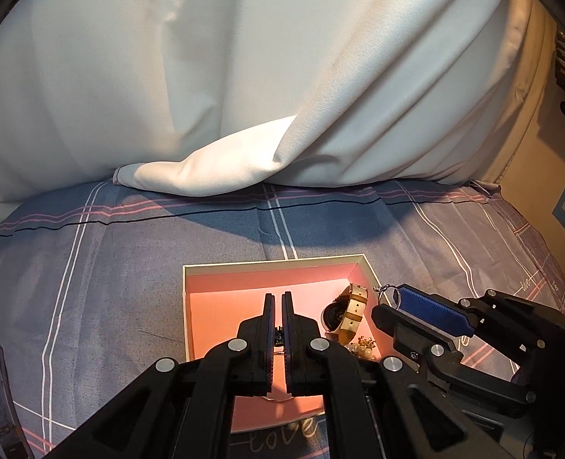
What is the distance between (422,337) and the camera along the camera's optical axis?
0.321 ft

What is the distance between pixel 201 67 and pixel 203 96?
4.9cm

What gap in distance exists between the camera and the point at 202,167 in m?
0.26

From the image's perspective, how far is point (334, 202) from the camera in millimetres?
384

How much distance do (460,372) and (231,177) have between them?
0.25 meters

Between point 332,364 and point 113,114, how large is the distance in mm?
351

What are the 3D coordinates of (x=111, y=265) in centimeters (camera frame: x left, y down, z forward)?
(21.6, 4.3, 23.8)

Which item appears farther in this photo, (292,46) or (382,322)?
(292,46)

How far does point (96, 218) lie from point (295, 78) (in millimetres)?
341

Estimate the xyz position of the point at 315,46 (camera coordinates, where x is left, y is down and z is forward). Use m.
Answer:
(-0.035, -0.190, 0.188)

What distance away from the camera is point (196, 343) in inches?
7.81

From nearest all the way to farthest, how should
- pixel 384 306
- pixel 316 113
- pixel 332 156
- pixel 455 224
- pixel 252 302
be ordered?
1. pixel 384 306
2. pixel 316 113
3. pixel 252 302
4. pixel 332 156
5. pixel 455 224

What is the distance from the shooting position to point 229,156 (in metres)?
0.24

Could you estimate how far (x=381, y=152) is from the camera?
305 millimetres

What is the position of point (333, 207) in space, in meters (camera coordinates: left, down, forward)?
(-0.083, -0.037, 0.377)

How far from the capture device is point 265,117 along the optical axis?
267 mm

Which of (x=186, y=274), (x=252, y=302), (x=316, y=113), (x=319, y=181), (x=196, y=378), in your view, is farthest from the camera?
(x=319, y=181)

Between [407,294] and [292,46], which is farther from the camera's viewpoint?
[292,46]

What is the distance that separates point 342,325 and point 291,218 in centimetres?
18.6

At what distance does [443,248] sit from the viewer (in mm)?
357

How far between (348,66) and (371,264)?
9.94 inches

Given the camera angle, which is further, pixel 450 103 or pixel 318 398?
pixel 450 103

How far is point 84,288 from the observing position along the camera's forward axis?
207 millimetres
